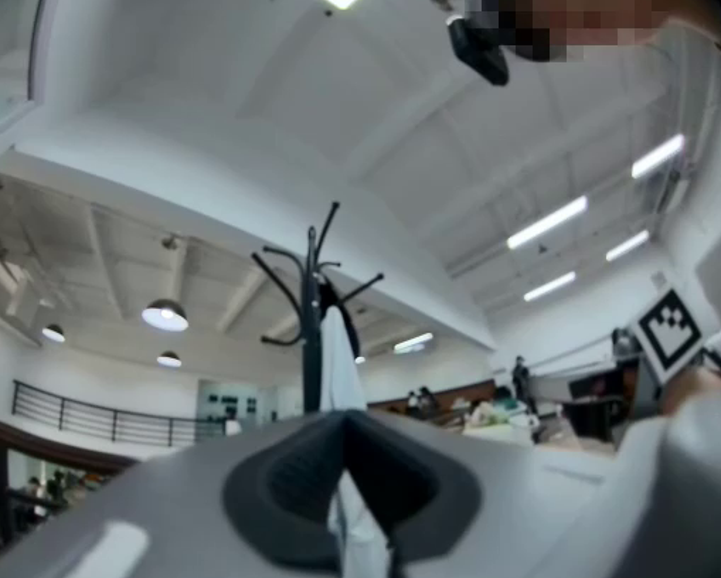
From where this photo was taken, how far away is pixel 469,276?
A. 1.69 metres
B. 4.88 metres
C. 2.87 metres
Answer:
B
Let me know the depth of pixel 318,289.
A. 1.05 metres
B. 0.60 metres
Answer:
B
From where this photo was taken, how far away is pixel 388,152?
A. 2.56 metres
B. 1.69 metres
Answer:
A
How far away does pixel 384,166 sit from the point where this was shot?
A. 2.72 metres
B. 1.66 metres
C. 4.48 metres
Answer:
A
Where along the depth axis is pixel 187,373, counting from the camera?
A. 2.05 metres
B. 7.24 metres
C. 4.75 metres
D. 3.12 metres
Answer:
C
distance from camera to pixel 191,274?
A. 1.13 metres
B. 3.64 metres
C. 0.63 metres
D. 2.03 metres
Answer:
B
